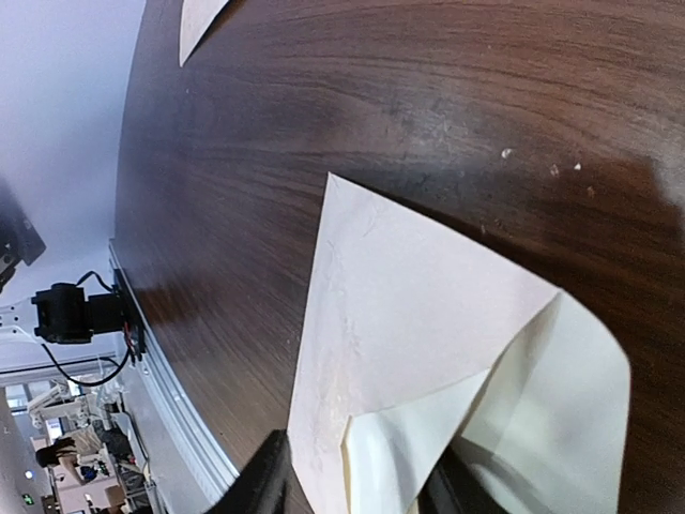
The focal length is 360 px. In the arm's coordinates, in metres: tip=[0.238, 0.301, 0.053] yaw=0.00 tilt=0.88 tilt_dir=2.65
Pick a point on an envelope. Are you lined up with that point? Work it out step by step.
Envelope: pixel (436, 347)
Spot straight below the gripper: (396, 426)
Offset right in the image ≈ 0.007 m
Offset up in the image ≈ 0.025 m
Image right, in the arm's axes = (cos(yaw), sin(yaw)) = (cos(0.00), sin(0.00)) = (1.000, 0.000)
Image up, in the arm's axes = (-sin(yaw), cos(yaw)) = (0.000, 1.000)
Move = offset right × image right + offset up × image up = 0.007 × (1.000, 0.000) + 0.025 × (0.000, 1.000) = (0.007, 0.025) m
Target = tip + move = (0.238, 0.301) + (0.007, 0.025) = (0.245, 0.326) m
Length of the move = √(0.007² + 0.025²) = 0.026 m
Lined up (within 0.02 m)? 0.026 ≥ 0.02, so no
